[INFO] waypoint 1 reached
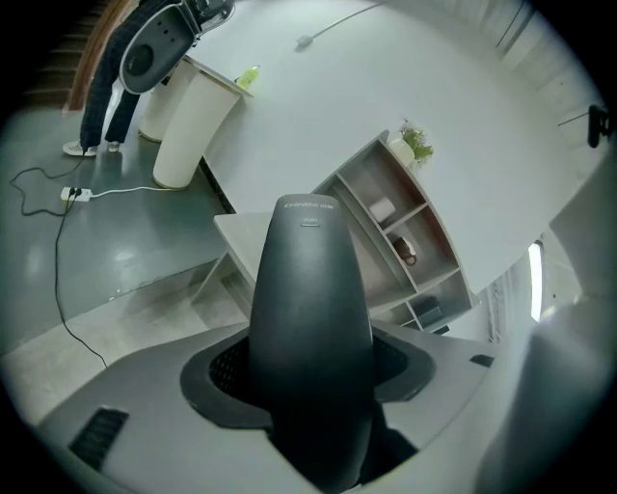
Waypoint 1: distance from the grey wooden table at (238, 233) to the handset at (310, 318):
44 cm
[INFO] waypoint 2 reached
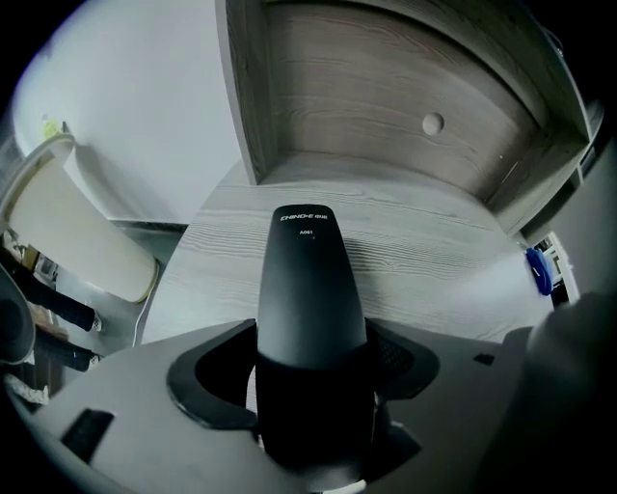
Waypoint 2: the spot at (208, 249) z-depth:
15 cm
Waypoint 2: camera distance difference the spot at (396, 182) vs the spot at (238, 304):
11 cm
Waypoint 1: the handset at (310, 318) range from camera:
7 cm
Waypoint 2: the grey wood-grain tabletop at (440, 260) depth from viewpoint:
15 cm
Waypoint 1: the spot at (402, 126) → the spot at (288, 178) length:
63 cm
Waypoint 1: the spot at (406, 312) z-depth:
70 cm
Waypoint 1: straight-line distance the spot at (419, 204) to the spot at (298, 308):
64 cm
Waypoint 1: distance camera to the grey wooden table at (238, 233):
44 cm
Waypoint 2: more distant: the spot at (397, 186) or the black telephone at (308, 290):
the spot at (397, 186)
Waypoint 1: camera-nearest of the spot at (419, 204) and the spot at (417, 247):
the spot at (419, 204)
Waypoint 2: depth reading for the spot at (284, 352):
7 cm
